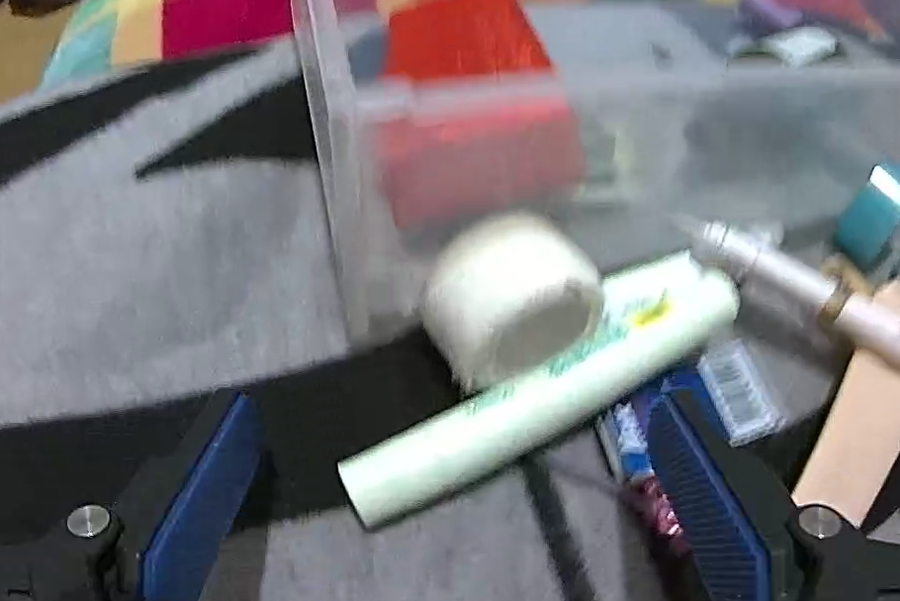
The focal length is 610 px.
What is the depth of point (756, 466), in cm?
8.2
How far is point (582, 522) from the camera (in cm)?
13.0
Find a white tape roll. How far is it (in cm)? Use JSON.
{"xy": [512, 293], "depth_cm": 12.7}
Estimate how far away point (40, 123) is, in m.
0.200
